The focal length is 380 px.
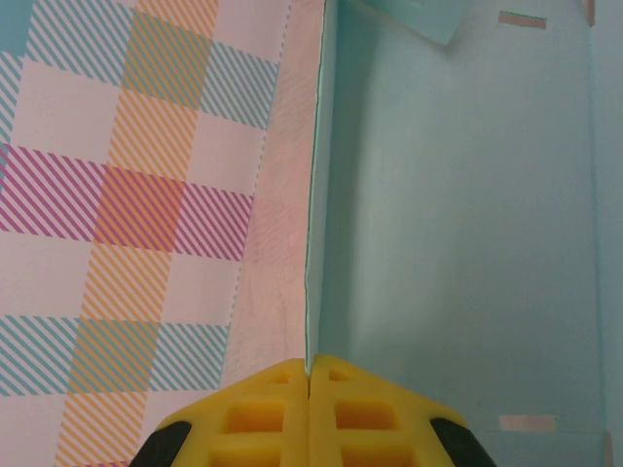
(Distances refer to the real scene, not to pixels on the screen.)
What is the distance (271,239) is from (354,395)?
0.34 metres

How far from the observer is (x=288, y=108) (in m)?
0.42

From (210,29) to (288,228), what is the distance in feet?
0.90

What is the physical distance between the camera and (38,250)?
40.2 centimetres

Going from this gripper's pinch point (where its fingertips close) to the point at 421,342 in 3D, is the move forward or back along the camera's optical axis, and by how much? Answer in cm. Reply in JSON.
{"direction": "forward", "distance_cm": 3.0}

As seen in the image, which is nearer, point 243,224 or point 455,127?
point 455,127

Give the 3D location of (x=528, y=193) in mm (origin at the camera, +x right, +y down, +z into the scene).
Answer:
(78, -15, 134)

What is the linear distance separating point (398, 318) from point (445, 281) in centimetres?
2.0

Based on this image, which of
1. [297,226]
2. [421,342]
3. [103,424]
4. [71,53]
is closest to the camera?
[421,342]

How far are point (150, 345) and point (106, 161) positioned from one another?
22.4 cm

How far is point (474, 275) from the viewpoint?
128mm

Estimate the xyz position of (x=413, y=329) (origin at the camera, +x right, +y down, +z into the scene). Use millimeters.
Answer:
(34, 30, 123)

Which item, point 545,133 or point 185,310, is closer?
point 545,133

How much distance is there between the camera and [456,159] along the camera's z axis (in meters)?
0.13

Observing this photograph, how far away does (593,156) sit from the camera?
0.446 feet

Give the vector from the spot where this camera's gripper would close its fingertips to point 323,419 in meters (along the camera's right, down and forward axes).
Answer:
(0.002, -0.004, -0.030)

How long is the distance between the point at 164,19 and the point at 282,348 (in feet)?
1.27

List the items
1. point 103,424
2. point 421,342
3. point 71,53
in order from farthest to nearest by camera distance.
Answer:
point 103,424 → point 71,53 → point 421,342

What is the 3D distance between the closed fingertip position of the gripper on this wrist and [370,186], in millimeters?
65

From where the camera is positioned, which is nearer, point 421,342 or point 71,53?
point 421,342

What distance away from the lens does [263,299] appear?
1.311 ft

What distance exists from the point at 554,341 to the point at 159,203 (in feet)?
1.38

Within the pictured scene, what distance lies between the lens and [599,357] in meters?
0.12

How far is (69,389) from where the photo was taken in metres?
0.43

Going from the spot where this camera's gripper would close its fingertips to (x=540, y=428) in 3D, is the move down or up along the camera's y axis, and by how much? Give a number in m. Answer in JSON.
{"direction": "down", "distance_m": 0.028}

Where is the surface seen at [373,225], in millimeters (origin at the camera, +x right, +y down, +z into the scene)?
(22, -3, 125)

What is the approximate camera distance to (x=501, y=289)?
128 mm
